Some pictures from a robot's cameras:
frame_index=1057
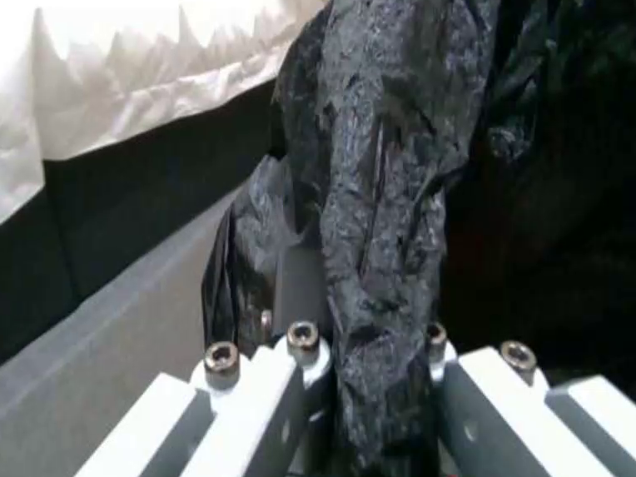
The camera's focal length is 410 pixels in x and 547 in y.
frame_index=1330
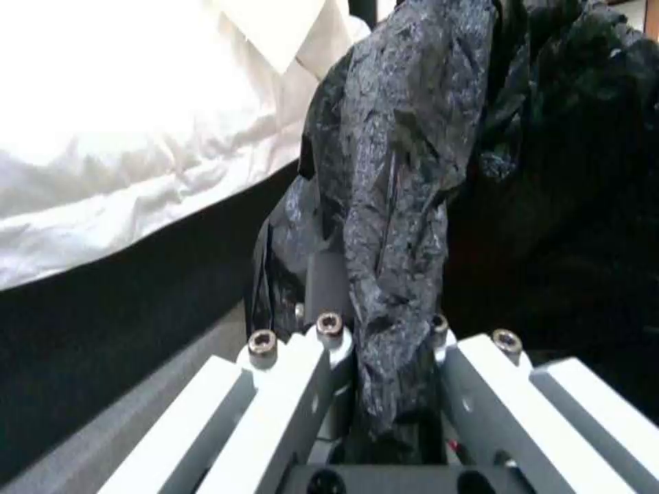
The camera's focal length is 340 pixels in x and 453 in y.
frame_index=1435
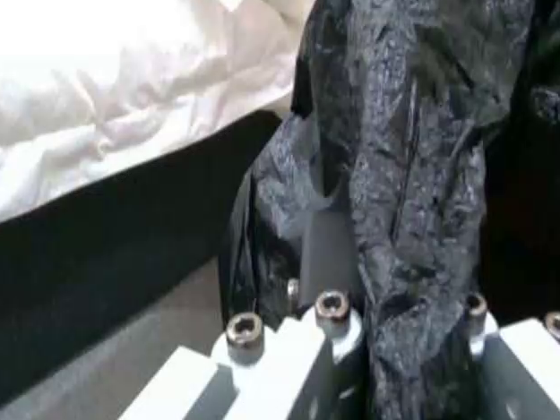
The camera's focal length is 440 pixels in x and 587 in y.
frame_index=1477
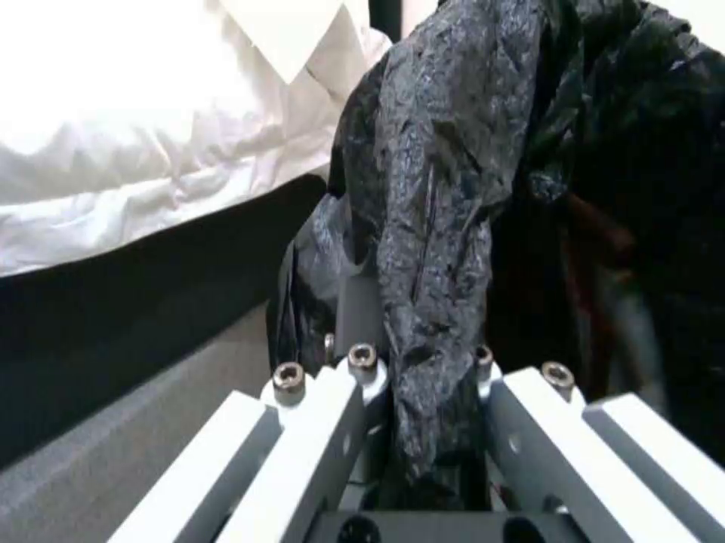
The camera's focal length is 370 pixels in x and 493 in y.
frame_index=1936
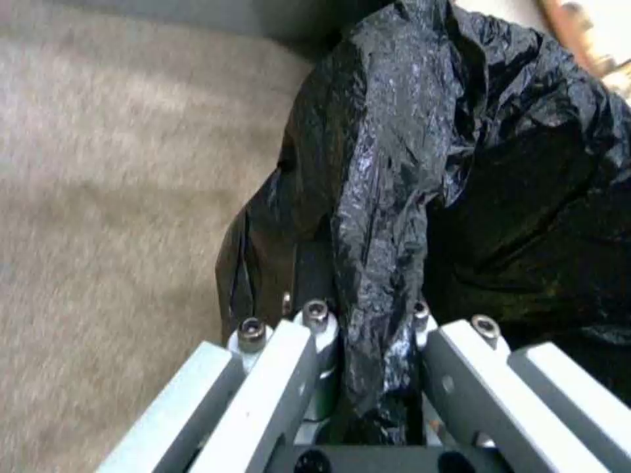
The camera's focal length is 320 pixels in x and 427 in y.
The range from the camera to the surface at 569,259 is 19.6 cm.
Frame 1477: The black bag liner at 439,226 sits 10.0 cm from the camera.
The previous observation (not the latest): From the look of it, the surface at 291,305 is 15.3 cm from the camera.
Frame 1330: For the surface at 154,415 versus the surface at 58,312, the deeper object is the surface at 154,415.
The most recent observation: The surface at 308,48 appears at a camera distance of 74.0 cm.
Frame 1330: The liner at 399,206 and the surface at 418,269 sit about 1.5 cm from each other.
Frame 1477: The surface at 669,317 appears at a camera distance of 19.3 cm.
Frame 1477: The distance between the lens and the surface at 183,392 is 41.2 cm.
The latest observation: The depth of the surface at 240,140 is 54.5 cm.
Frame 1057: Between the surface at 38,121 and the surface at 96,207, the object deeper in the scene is the surface at 96,207.
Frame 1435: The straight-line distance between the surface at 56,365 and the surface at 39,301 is 4.9 cm.
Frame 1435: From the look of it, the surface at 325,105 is 13.1 cm from the camera.
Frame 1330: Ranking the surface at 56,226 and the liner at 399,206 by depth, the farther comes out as the surface at 56,226.
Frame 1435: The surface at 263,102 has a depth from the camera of 50.5 cm.
